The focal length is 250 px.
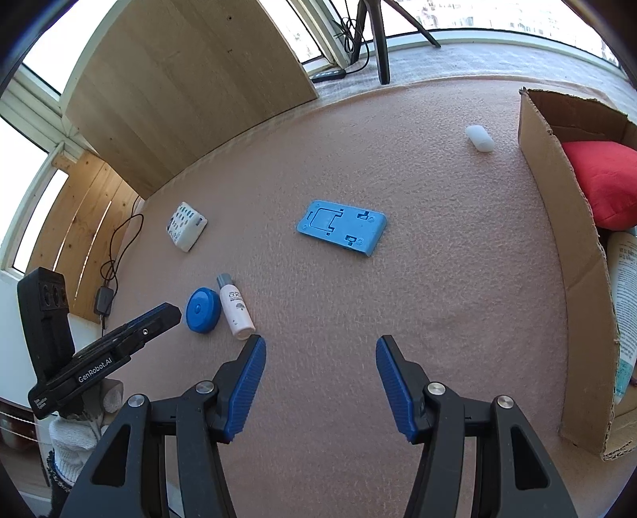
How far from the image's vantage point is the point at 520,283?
4.89 inches

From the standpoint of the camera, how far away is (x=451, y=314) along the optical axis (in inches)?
5.59

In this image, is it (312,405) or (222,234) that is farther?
(222,234)

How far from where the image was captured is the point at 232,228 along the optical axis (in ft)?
0.900

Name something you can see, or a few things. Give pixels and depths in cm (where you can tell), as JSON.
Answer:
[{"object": "round blue disc", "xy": [203, 310], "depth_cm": 22.6}, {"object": "red cushion", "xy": [605, 179]}, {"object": "black cable", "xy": [111, 250]}, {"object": "printed white package", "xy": [625, 299]}, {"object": "grey cap", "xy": [225, 279], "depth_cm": 22.8}, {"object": "flat blue plastic plate", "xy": [342, 227], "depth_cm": 19.6}]

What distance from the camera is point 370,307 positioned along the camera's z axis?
0.556 ft

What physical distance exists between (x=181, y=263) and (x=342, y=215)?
0.240 meters

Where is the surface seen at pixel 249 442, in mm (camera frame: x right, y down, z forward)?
(-61, 143, 170)

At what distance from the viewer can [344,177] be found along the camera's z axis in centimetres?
22.4

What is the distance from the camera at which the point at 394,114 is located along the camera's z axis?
228 mm

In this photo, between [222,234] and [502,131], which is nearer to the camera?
[502,131]

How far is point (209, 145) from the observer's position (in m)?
0.402

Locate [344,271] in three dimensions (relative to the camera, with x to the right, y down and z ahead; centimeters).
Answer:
(1.9, -0.4, 18.8)

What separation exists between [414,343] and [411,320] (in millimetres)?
15

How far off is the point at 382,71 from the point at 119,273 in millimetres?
677

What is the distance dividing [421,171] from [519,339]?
6.18 inches

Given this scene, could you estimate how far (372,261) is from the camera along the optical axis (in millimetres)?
181

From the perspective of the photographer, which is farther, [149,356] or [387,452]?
[149,356]
